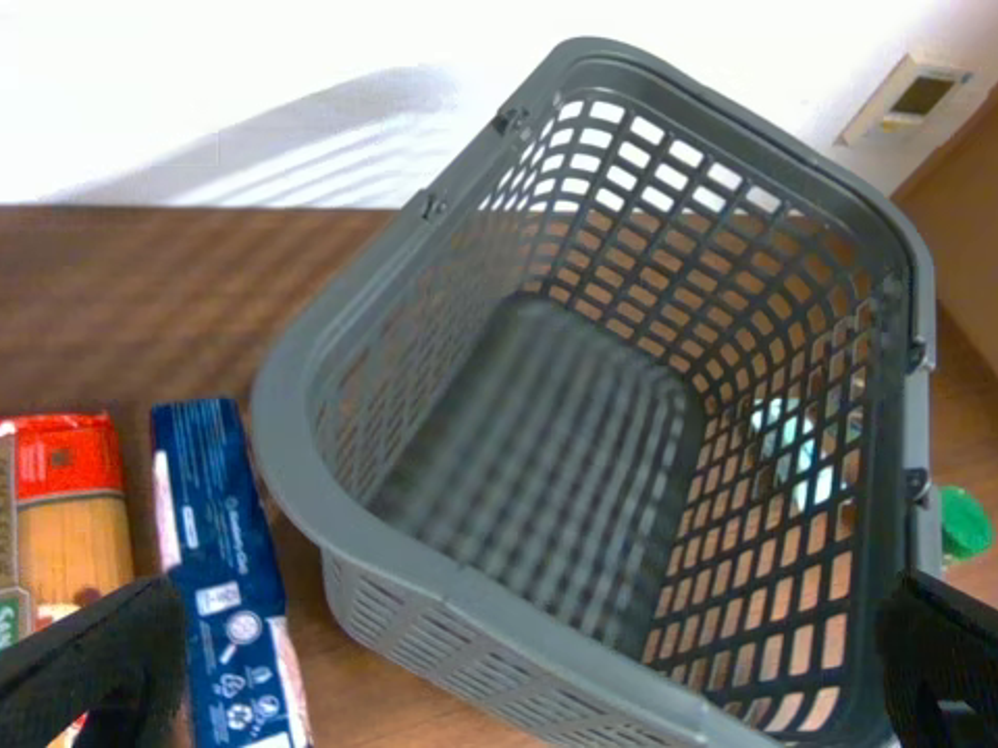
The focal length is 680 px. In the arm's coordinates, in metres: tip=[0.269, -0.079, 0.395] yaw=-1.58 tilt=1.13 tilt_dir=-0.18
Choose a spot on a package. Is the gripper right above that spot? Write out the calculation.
Package: pixel (215, 543)
Going straight down, the gripper lands: below the picture
Gap right in the picture ≈ -0.091 m
Gap up in the picture ≈ 0.130 m
Picture right, in the arm's axes = (cos(yaw), sin(yaw)) = (cos(-1.58), sin(-1.58)) = (-0.009, -1.000)
Picture up, in the arm's axes = (-sin(yaw), cos(yaw)) = (1.000, -0.009)
Move = gap right × picture right + gap up × picture up = -0.091 × (-0.009, -1.000) + 0.130 × (1.000, -0.009) = (0.131, 0.090) m
Goal = tip + move = (0.269, -0.079) + (0.131, 0.090) = (0.400, 0.011) m
Distance to move = √(0.131² + 0.090²) = 0.159 m
Lined up (within 0.02 m)? 0.159 ≥ 0.02, so no
